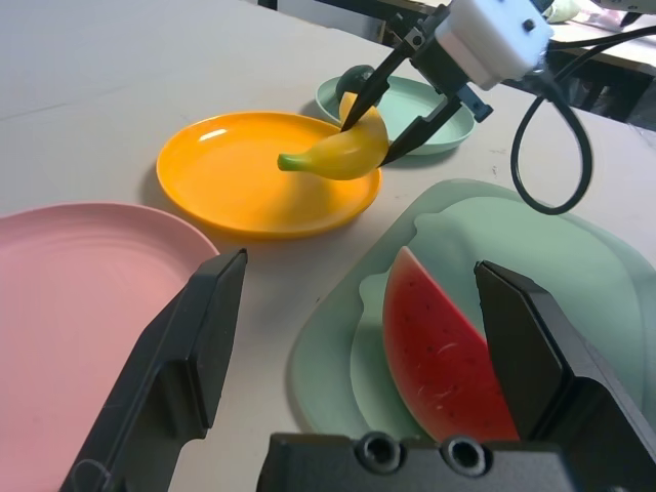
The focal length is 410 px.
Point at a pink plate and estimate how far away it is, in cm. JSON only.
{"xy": [89, 271], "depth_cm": 25.9}
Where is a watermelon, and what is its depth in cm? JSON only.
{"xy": [438, 358], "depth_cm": 18.9}
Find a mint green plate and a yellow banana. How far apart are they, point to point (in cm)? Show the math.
Mint green plate: at (408, 99), depth ≈ 53.8 cm
Yellow banana: at (350, 154), depth ≈ 30.3 cm
Difference across the image ≈ 15.7 cm
Depth difference = 53.8 − 30.3 = 23.5 cm
Total distance = √(difference across the image² + depth difference²) = √(15.7² + 23.5²) = 28.3 cm
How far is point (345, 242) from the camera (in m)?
0.32
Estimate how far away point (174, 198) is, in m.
0.30
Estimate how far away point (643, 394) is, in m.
0.24
